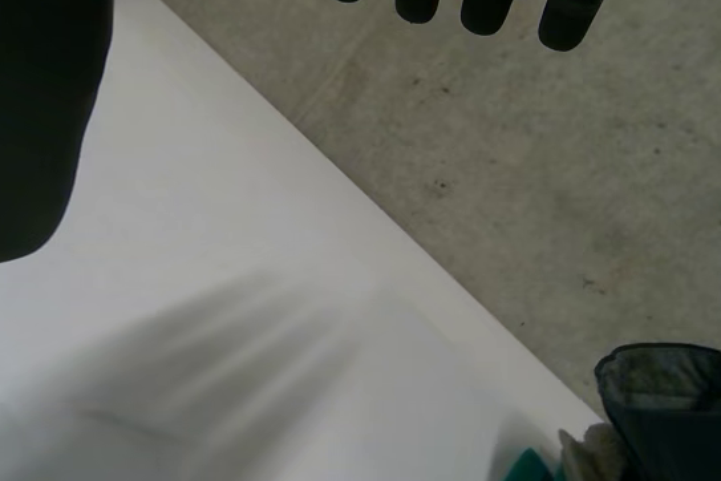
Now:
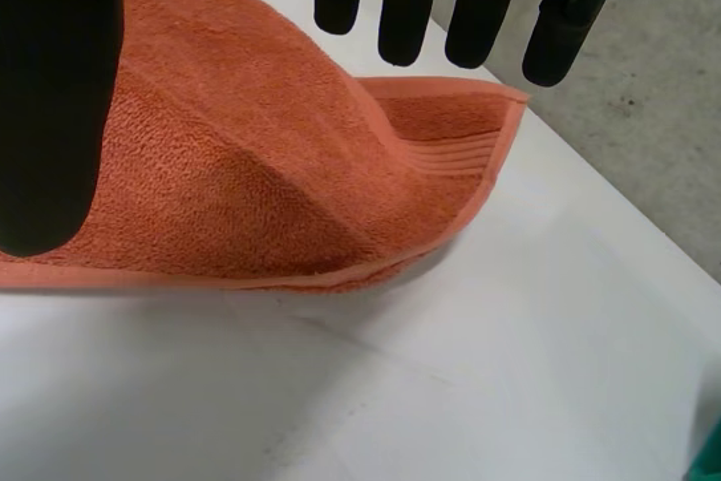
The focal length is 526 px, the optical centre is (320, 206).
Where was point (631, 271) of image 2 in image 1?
[443, 337]
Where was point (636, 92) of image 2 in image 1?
[446, 176]
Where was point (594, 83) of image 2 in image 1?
[412, 167]
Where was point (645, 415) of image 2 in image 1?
[445, 473]
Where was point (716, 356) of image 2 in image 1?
[513, 410]
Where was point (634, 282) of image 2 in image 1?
[444, 347]
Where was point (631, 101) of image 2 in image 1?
[442, 184]
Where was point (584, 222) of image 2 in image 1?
[402, 294]
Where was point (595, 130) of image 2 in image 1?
[416, 209]
